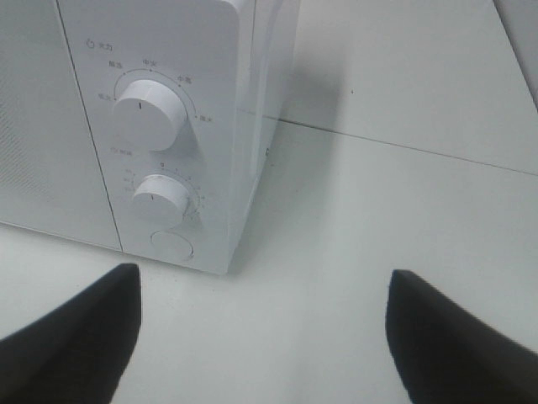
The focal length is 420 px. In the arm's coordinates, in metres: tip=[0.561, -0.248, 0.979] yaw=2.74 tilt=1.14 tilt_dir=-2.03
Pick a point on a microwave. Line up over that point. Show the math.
Microwave: pixel (140, 105)
Going straight down, the gripper lands: below the picture
Gap right in the picture ≈ -0.062 m
Gap up in the picture ≈ 0.123 m
Picture right, in the arm's axes = (cos(yaw), sin(yaw)) = (cos(2.74), sin(2.74)) = (-0.920, 0.391)
Picture up, in the arm's axes = (-sin(yaw), cos(yaw)) = (-0.391, -0.920)
Move = gap right * picture right + gap up * picture up = -0.062 * (-0.920, 0.391) + 0.123 * (-0.391, -0.920) = (0.009, -0.137) m
New position = tip + move = (0.561, -0.248) + (0.009, -0.137) = (0.570, -0.385) m
Length of the move = sqrt(0.009^2 + (-0.137)^2) = 0.137 m
Lined up already (within 0.02 m)? 0.137 >= 0.02, so no
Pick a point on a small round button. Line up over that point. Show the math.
Small round button: pixel (172, 247)
Going straight down, the gripper lands: below the picture
Gap right in the picture ≈ -0.052 m
Gap up in the picture ≈ 0.138 m
Picture right, in the arm's axes = (cos(yaw), sin(yaw)) = (cos(2.74), sin(2.74)) = (-0.920, 0.391)
Picture up, in the arm's axes = (-sin(yaw), cos(yaw)) = (-0.391, -0.920)
Move = gap right * picture right + gap up * picture up = -0.052 * (-0.920, 0.391) + 0.138 * (-0.391, -0.920) = (-0.006, -0.147) m
New position = tip + move = (0.561, -0.248) + (-0.006, -0.147) = (0.555, -0.395) m
Length of the move = sqrt((-0.006)^2 + (-0.147)^2) = 0.147 m
Lined up already (within 0.02 m)? 0.147 >= 0.02, so no
